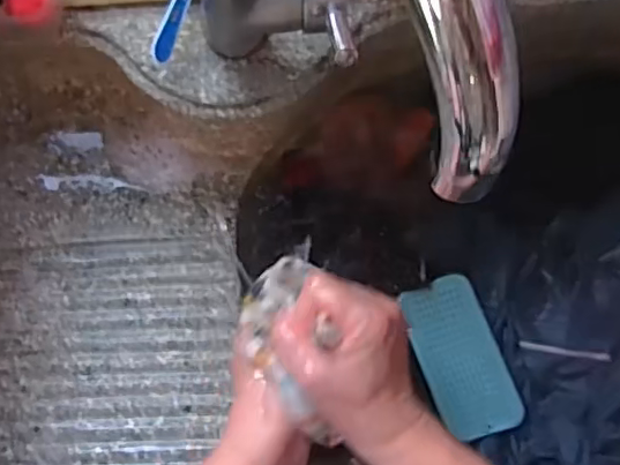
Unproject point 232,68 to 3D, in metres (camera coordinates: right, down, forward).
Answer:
(-0.061, -0.127, 0.491)

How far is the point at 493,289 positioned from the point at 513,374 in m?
0.08

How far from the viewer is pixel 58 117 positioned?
57.6 cm

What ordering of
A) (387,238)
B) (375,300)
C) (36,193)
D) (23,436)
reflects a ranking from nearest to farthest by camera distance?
(375,300), (23,436), (36,193), (387,238)

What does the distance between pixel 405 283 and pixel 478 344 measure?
0.08m

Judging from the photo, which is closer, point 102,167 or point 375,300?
point 375,300

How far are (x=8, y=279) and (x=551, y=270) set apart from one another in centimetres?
49.6

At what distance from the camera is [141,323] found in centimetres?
54.7

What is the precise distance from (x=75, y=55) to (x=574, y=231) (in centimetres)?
48.0

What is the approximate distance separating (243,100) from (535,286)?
33.1 centimetres

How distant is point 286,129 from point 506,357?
0.943 feet

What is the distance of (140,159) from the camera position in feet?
1.90

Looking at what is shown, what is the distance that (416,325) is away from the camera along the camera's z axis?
618mm

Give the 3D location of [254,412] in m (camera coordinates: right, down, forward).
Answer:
(-0.037, 0.113, 0.410)

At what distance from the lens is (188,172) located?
0.58 m

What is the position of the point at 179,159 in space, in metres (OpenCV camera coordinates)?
(-0.122, -0.068, 0.583)

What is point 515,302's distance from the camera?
2.084 ft

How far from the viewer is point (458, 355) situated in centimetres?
61.2

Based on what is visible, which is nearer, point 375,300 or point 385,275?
point 375,300

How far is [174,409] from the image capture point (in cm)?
53.2

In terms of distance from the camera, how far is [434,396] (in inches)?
23.99

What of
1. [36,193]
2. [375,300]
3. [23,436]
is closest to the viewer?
[375,300]

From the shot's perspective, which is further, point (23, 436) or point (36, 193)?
point (36, 193)
